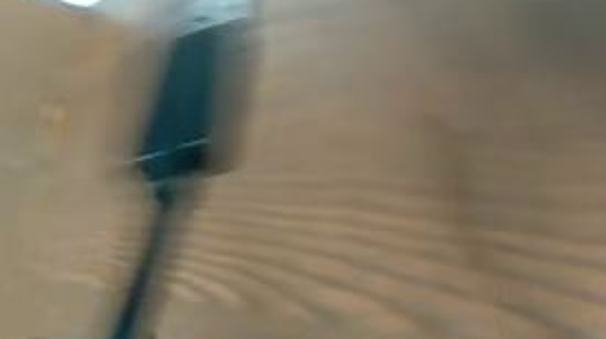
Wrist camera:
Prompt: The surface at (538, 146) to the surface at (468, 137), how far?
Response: About 4.4 centimetres, straight-line.

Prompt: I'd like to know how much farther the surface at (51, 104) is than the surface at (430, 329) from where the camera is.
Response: About 58.3 centimetres further away.

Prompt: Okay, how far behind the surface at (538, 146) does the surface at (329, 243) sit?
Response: The surface at (329, 243) is 10.7 centimetres farther back.

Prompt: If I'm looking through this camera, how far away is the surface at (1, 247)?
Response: Its depth is about 88.6 centimetres.

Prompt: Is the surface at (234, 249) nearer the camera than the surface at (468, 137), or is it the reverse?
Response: The surface at (468, 137) is closer.

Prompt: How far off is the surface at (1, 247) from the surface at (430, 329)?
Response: roughly 68.7 centimetres

